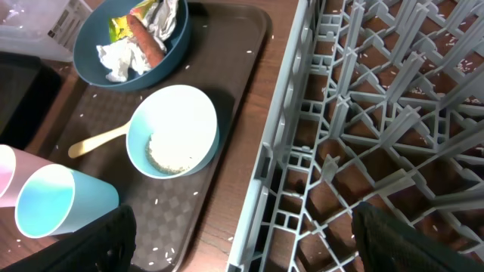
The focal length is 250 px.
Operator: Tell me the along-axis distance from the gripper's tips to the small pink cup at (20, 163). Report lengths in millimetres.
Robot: The approach depth from the fingertips to the small pink cup at (20, 163) is about 183 mm.
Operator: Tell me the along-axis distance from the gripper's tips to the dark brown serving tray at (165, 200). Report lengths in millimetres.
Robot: The approach depth from the fingertips to the dark brown serving tray at (165, 200) is about 180 mm.
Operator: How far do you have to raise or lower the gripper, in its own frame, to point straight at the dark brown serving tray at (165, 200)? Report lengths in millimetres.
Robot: The gripper's vertical error to the dark brown serving tray at (165, 200), expressed in its own frame, is 137 mm down.
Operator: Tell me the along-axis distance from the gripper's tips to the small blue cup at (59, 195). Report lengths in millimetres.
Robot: The approach depth from the fingertips to the small blue cup at (59, 195) is about 179 mm.
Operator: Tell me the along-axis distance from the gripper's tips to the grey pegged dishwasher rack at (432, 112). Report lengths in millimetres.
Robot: The approach depth from the fingertips to the grey pegged dishwasher rack at (432, 112) is about 174 mm.
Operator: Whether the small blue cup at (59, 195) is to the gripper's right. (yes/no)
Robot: no
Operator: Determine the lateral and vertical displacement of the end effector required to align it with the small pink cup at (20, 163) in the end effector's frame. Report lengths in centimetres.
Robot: To center the small pink cup at (20, 163) on the tool axis, the gripper moves 27.0 cm to the left and 8.5 cm down.
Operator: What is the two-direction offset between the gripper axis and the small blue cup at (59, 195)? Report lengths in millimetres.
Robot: Aligning the claw with the small blue cup at (59, 195) in the gripper's frame takes 233 mm to the left and 129 mm down.
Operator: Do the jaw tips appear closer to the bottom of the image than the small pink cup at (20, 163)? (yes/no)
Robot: Yes.
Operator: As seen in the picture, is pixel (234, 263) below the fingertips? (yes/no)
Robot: Yes.
